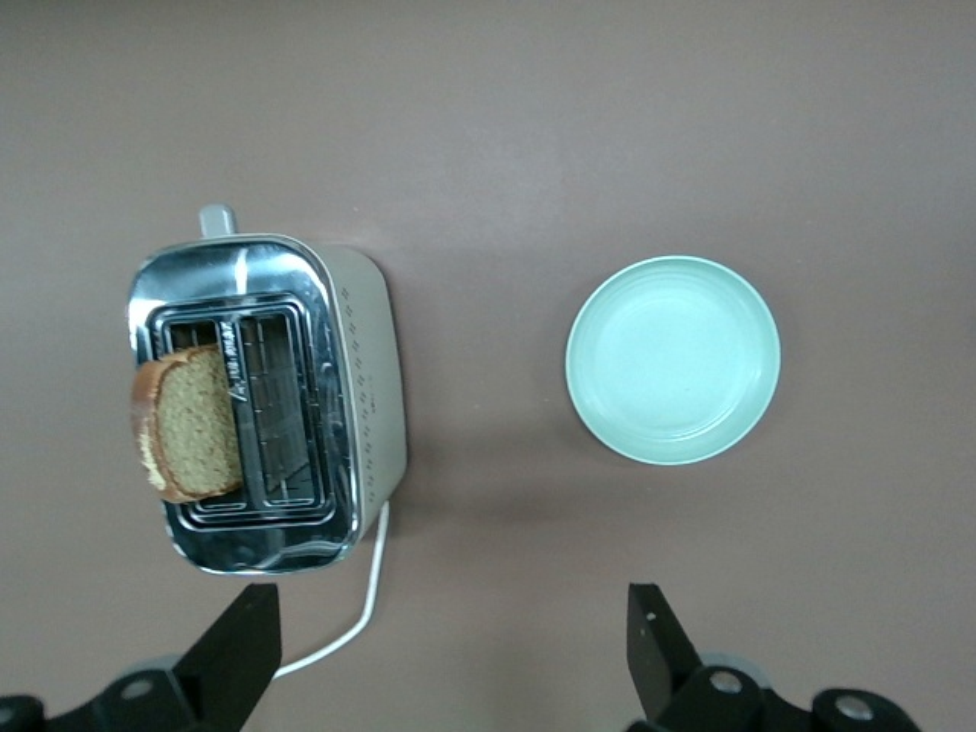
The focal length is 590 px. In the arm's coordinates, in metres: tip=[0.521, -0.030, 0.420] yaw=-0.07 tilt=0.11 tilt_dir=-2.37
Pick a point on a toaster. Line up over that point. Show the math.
Toaster: at (296, 316)
Spot straight below the gripper: (514, 361)
Error right in the image ≈ -0.144 m
Error up in the image ≈ 0.061 m
Image right, in the arm's axes = (cos(yaw), sin(yaw)) = (cos(-0.07), sin(-0.07)) = (0.998, -0.070)
Image up, in the arm's axes = (-sin(yaw), cos(yaw)) = (0.070, 0.998)
Move = error right × image right + error up × image up = -0.144 × (0.998, -0.070) + 0.061 × (0.070, 0.998) = (-0.139, 0.071) m
Target = tip + move = (0.521, -0.030) + (-0.139, 0.071) = (0.382, 0.041) m
Length of the move = √((-0.139)² + 0.071²) = 0.156 m
Lined up already (within 0.02 m)? 0.156 ≥ 0.02, so no
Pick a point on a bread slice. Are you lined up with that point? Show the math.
Bread slice: at (185, 430)
Spot straight below the gripper: (514, 361)
Error right in the image ≈ -0.217 m
Error up in the image ≈ -0.014 m
Image right, in the arm's axes = (cos(yaw), sin(yaw)) = (cos(-0.07), sin(-0.07)) = (0.998, -0.070)
Image up, in the arm's axes = (-sin(yaw), cos(yaw)) = (0.070, 0.998)
Move = error right × image right + error up × image up = -0.217 × (0.998, -0.070) + (-0.014) × (0.070, 0.998) = (-0.218, 0.001) m
Target = tip + move = (0.521, -0.030) + (-0.218, 0.001) = (0.303, -0.029) m
Length of the move = √((-0.218)² + 0.001²) = 0.218 m
Lined up (within 0.02 m)? 0.218 ≥ 0.02, so no
